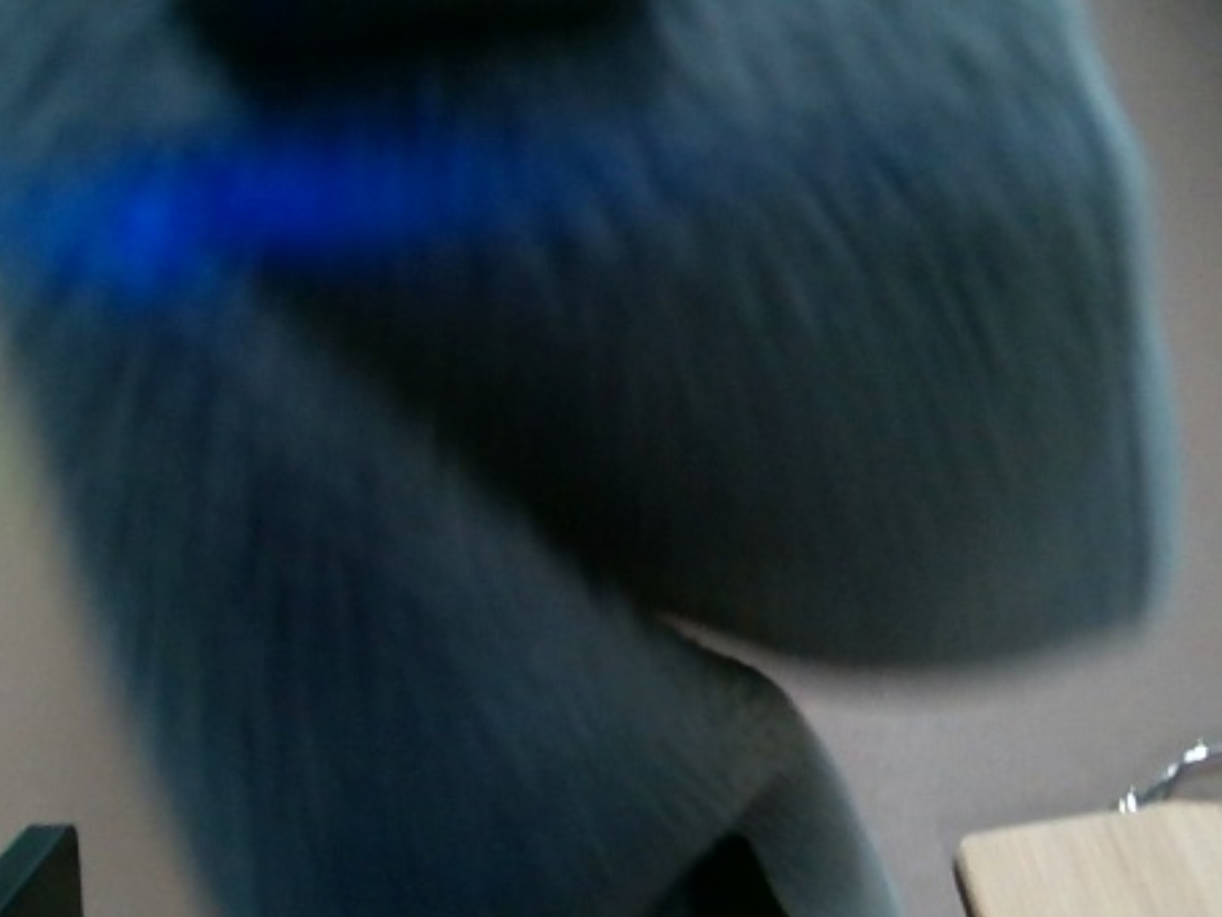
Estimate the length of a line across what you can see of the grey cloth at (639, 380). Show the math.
Physical span: about 11.7 cm
Opposite edges: (79, 536), (1142, 240)
Span in the image = sqrt((1142 - 79)^2 + (536 - 240)^2) = 1103 px
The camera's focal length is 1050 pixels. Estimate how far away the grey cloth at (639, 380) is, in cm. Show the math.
Depth = focal length * physical span / span in the image = 1050 * 11.7 / 1103 = 11.1 cm
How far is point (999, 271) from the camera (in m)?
0.108
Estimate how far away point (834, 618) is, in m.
0.125
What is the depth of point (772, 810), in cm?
13.5
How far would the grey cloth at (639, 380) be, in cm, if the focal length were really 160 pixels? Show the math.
Depth = focal length * physical span / span in the image = 160 * 11.7 / 1103 = 1.7 cm
